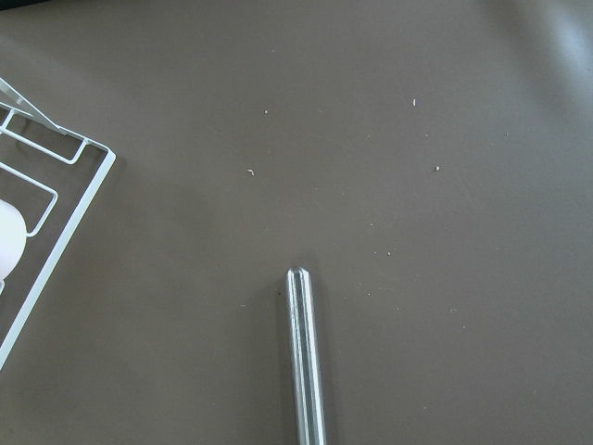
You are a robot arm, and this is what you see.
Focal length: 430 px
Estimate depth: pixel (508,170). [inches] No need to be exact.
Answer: Looks like 16 in.
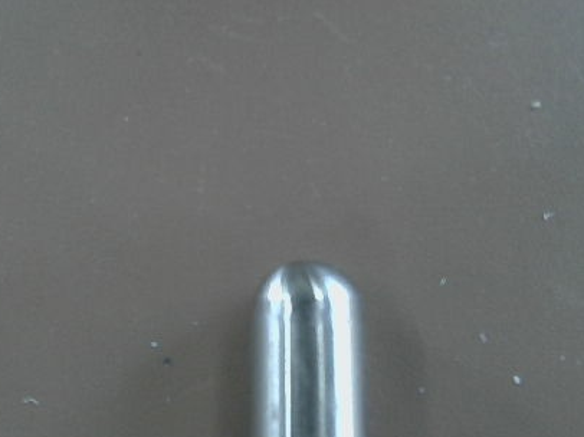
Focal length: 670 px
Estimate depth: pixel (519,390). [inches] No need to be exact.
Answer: Looks like 6 in.
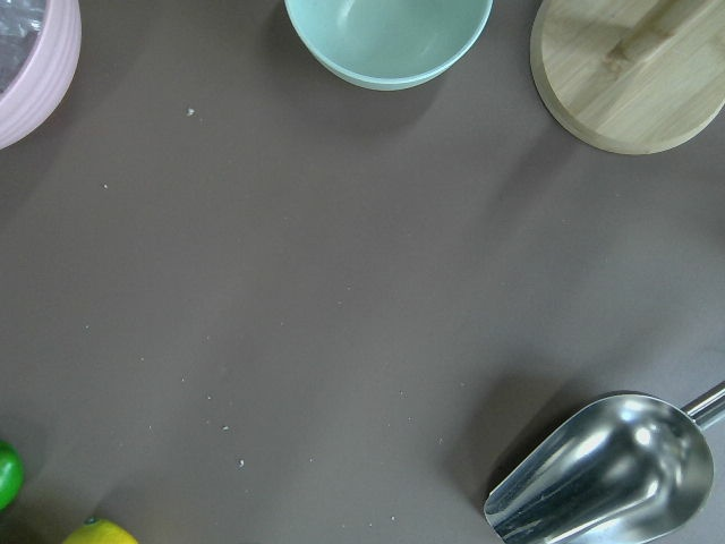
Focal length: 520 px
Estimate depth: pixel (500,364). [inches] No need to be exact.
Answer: Looks like 15 in.
